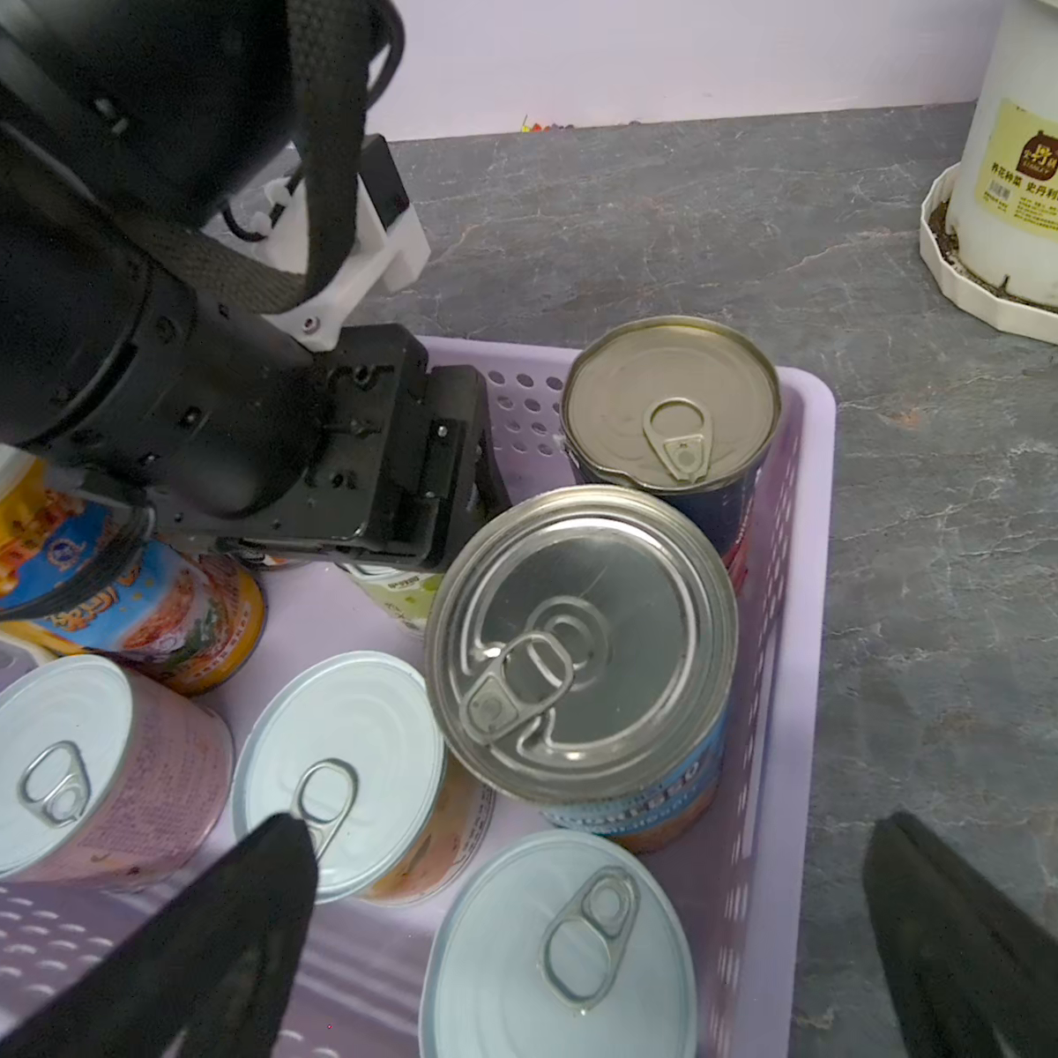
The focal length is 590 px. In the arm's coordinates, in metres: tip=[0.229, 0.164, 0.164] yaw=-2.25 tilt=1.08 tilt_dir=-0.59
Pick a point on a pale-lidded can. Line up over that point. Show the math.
Pale-lidded can: pixel (556, 954)
Going straight down, the gripper lands at: (637, 898)
Offset right in the picture ≈ -0.023 m
Offset up in the picture ≈ -0.012 m
Picture right, in the arm's axes = (cos(yaw), sin(yaw)) = (cos(-2.25), sin(-2.25)) = (-0.628, -0.778)
Picture up, in the arm's axes = (-sin(yaw), cos(yaw)) = (0.778, -0.628)
Move = offset right × picture right + offset up × picture up = -0.023 × (-0.628, -0.778) + (-0.012) × (0.778, -0.628) = (0.005, 0.025) m
New position = tip + move = (0.229, 0.164) + (0.005, 0.025) = (0.234, 0.189) m
Length of the move = √(0.005² + 0.025²) = 0.025 m
Lined up to begin with (within 0.02 m)? 0.025 ≥ 0.02, so no
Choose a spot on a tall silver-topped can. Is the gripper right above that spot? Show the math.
Tall silver-topped can: pixel (581, 640)
Going straight down, the gripper lands at: (637, 898)
Offset right in the picture ≈ -0.009 m
Offset up in the picture ≈ 0.053 m
Picture right, in the arm's axes = (cos(yaw), sin(yaw)) = (cos(-2.25), sin(-2.25)) = (-0.628, -0.778)
Picture up, in the arm's axes = (-sin(yaw), cos(yaw)) = (0.778, -0.628)
Move = offset right × picture right + offset up × picture up = -0.009 × (-0.628, -0.778) + 0.053 × (0.778, -0.628) = (0.047, -0.026) m
New position = tip + move = (0.229, 0.164) + (0.047, -0.026) = (0.276, 0.138) m
Length of the move = √(0.047² + (-0.026)²) = 0.054 m
Lined up (within 0.02 m)? 0.054 ≥ 0.02, so no
